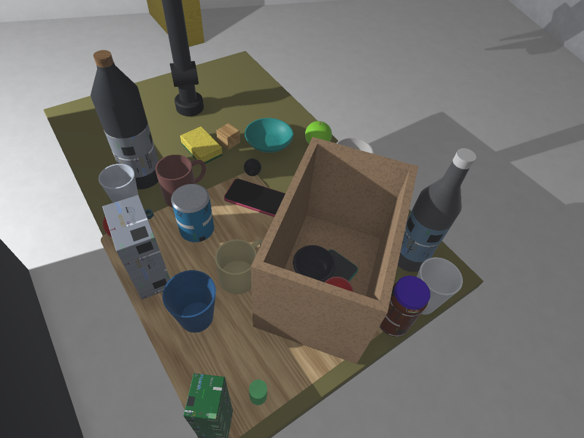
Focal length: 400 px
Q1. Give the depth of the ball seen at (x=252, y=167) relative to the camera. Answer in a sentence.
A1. Measured from the camera, the ball seen at (x=252, y=167) is 94.8 centimeters away.

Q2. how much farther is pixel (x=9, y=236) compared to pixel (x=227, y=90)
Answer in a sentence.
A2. Along the viewing axis, pixel (x=9, y=236) lies beyond pixel (x=227, y=90) by 35.7 centimeters.

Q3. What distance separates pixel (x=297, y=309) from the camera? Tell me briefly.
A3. The scene depth at pixel (x=297, y=309) is 62.9 centimeters.

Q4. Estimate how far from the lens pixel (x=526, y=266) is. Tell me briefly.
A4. The z-distance from the camera to pixel (x=526, y=266) is 160.2 centimeters.

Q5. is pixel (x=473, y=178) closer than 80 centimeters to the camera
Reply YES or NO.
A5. NO

